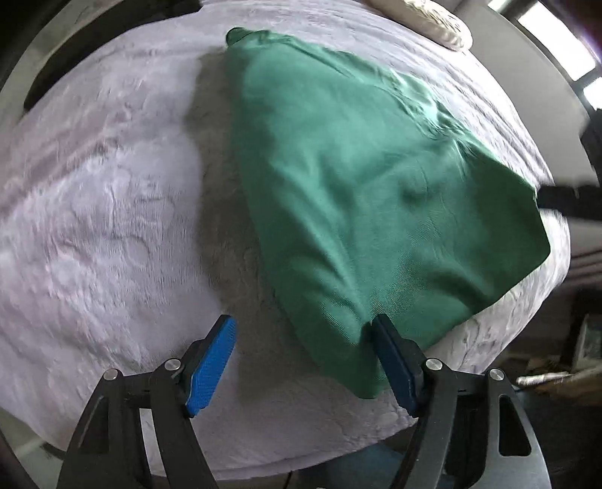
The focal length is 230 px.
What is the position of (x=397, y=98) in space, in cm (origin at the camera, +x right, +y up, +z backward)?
(8.6, 14.0, -16.3)

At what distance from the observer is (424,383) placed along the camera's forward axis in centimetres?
6.3

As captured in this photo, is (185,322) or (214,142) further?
(214,142)

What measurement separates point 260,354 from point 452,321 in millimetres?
131

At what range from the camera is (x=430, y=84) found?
0.259 m

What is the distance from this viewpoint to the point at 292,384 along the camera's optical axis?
0.138m

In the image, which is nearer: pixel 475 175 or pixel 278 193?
pixel 278 193

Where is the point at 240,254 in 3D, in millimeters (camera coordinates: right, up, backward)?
(-40, -1, -149)

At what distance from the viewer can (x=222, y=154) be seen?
0.166m

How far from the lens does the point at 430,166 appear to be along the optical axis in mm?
139

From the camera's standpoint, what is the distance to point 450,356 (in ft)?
0.508

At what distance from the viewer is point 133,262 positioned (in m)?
0.134

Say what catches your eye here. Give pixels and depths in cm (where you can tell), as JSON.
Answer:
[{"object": "green garment", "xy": [358, 180], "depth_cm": 12.8}, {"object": "pale lilac plush blanket", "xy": [105, 210], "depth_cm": 13.7}, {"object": "cream pillow", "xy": [425, 18]}]

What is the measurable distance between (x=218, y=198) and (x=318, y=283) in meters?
0.098

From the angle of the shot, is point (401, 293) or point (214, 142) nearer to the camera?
point (401, 293)

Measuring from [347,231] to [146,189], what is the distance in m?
0.153

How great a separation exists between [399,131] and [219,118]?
156mm

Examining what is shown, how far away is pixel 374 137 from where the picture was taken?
5.54 inches
